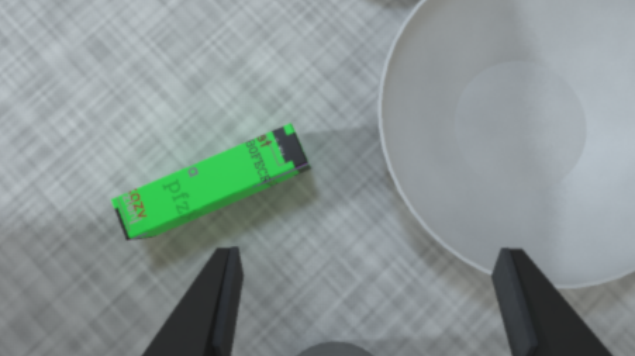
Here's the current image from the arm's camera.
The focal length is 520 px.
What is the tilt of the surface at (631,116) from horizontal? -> Roughly 31°
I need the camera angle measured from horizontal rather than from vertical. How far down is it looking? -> Roughly 86°
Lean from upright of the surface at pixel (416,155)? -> Roughly 53°
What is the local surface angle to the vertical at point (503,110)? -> Roughly 90°
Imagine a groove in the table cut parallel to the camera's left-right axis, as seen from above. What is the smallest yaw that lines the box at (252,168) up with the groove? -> Roughly 23°
